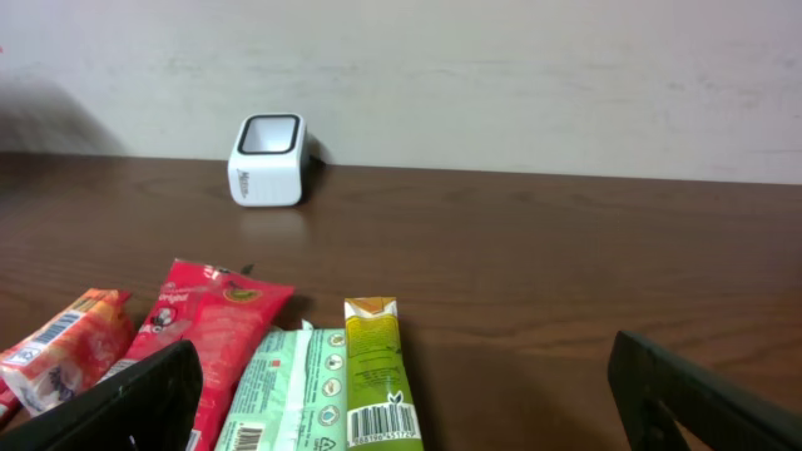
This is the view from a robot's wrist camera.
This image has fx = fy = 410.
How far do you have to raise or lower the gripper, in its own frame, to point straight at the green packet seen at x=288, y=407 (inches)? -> 5.3 inches down
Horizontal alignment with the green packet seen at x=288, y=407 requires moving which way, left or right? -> Left
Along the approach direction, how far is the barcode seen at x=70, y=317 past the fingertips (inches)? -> 5.8 inches
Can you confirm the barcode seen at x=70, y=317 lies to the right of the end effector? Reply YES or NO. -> NO
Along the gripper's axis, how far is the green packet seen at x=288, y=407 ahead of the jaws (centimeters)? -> 10.6 centimeters
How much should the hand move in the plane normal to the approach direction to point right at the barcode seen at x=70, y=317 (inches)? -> 8.7 inches left and 3.9 inches down
